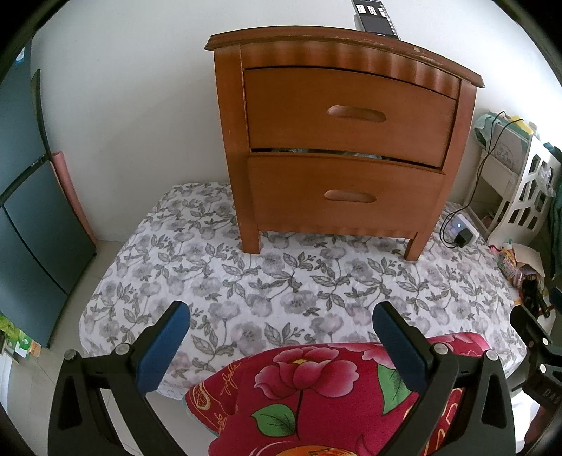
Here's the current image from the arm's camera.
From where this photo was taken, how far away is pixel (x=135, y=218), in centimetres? 109.4 cm
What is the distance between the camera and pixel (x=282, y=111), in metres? 0.324 m
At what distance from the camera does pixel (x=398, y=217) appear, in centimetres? 42.7 cm
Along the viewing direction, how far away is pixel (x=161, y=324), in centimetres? 8.5 cm
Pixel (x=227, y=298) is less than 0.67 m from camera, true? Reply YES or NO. YES
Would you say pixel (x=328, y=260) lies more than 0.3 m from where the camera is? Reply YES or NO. YES
